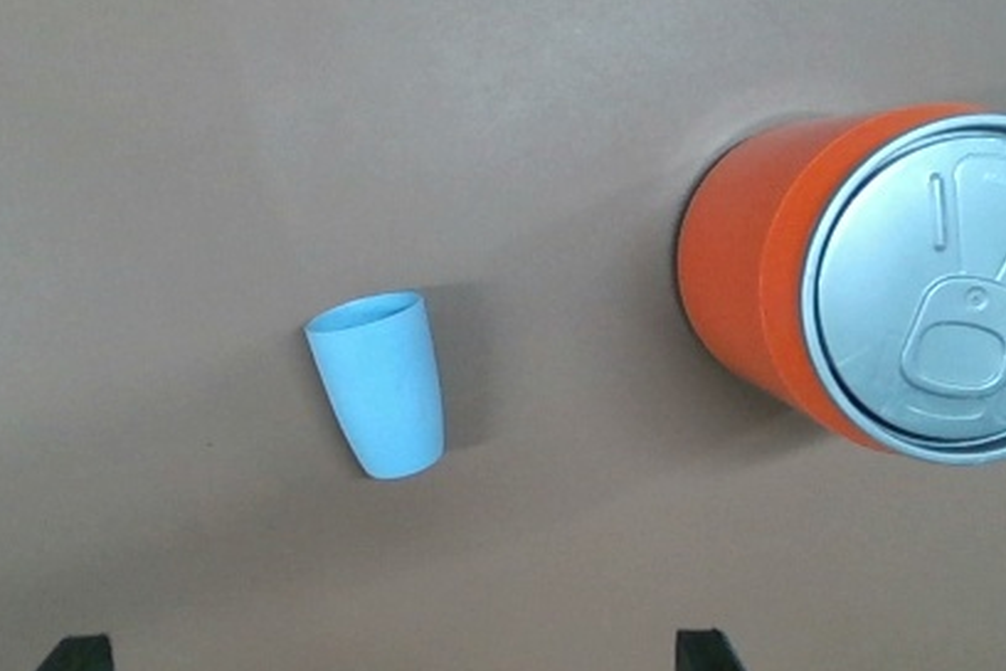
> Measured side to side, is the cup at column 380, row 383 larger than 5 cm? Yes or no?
yes
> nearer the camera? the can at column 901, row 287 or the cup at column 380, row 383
The can, by the look of it.
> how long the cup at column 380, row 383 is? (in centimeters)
Probably 12.0 cm.
